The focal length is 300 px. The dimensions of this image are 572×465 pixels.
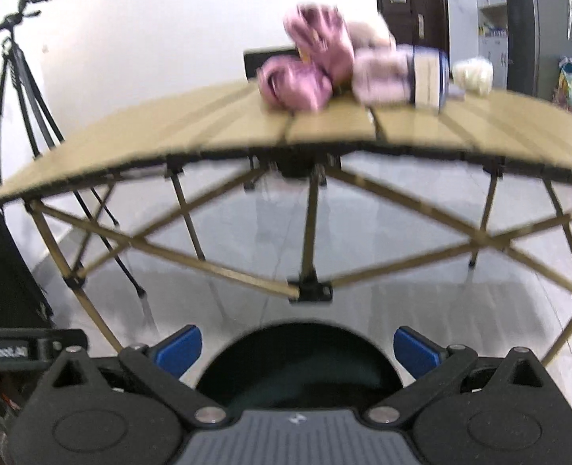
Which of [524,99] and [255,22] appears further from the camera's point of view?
[255,22]

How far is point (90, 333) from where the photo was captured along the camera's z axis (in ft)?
2.265

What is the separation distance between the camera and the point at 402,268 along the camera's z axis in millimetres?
284

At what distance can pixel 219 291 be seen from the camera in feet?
2.561

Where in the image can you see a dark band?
(409, 75)

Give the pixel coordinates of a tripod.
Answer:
(24,109)

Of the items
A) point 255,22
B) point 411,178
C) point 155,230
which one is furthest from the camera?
point 255,22

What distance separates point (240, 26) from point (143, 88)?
853 mm

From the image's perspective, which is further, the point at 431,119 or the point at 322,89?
the point at 322,89

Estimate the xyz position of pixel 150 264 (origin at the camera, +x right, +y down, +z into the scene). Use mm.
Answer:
(-461, 99, 928)

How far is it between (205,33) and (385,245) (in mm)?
1732

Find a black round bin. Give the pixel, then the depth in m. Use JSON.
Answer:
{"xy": [298, 365], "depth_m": 0.373}

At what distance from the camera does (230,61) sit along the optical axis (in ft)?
5.444

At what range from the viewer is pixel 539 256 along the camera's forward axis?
0.715 meters

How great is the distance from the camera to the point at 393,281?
2.402 feet

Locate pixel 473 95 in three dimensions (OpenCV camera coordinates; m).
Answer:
(0.269, -0.208, 0.335)

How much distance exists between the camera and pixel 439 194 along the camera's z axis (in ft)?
3.583

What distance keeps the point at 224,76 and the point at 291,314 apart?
1.662m

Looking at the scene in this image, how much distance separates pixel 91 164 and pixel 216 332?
54.0 cm

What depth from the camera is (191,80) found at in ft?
5.779

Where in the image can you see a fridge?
(544,28)

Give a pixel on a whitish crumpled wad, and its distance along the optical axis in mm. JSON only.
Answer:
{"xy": [473, 75], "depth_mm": 334}
